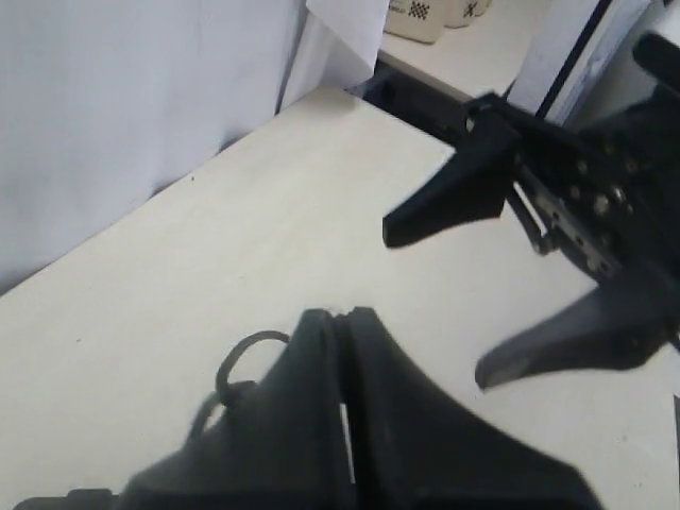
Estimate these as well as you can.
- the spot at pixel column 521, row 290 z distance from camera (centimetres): 74.8
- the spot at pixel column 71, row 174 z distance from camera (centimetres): 51.6
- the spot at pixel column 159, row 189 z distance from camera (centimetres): 68.7
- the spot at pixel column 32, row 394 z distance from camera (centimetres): 45.5
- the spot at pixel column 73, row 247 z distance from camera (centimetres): 58.4
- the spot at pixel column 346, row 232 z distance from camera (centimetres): 73.9
